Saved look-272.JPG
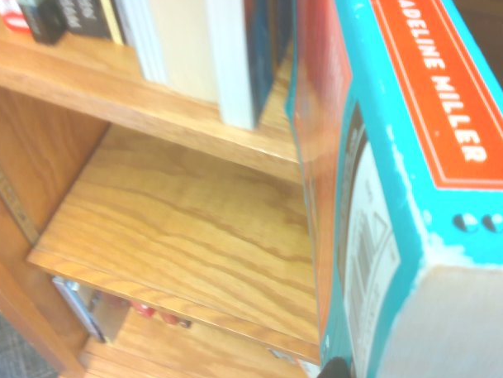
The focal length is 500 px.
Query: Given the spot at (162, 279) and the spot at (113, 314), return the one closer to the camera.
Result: The spot at (162, 279).
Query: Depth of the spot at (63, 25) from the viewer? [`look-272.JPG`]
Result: 29.8 cm.
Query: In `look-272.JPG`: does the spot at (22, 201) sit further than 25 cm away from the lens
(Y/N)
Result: Y.
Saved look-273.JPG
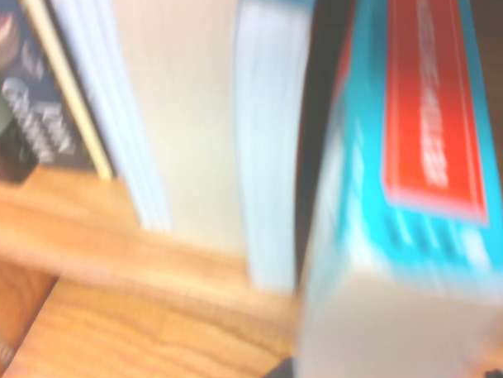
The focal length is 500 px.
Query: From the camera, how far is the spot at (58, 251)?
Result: 20.4 cm.
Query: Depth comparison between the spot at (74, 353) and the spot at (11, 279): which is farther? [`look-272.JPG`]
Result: The spot at (74, 353).
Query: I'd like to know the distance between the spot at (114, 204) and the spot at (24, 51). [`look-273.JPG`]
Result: 7.1 cm.
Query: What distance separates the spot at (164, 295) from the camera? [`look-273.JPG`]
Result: 20.4 cm.
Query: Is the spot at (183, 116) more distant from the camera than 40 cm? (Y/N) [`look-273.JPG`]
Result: N.
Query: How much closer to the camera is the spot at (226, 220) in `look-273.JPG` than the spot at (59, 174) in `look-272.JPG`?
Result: 40.9 cm.
